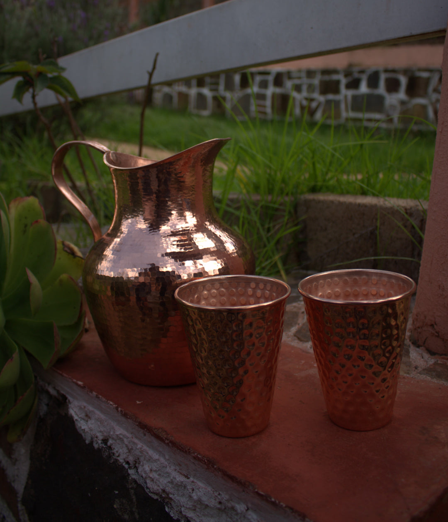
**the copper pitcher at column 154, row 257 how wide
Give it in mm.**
approx. 213 mm

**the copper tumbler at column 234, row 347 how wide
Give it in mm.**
approx. 76 mm

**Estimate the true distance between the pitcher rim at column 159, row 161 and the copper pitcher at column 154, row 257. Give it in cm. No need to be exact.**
approx. 9 cm

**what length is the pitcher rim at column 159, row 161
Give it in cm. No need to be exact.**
approx. 12 cm

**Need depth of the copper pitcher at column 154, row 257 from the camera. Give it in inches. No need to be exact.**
approx. 26 in

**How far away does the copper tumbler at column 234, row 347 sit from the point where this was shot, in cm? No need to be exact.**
approx. 58 cm

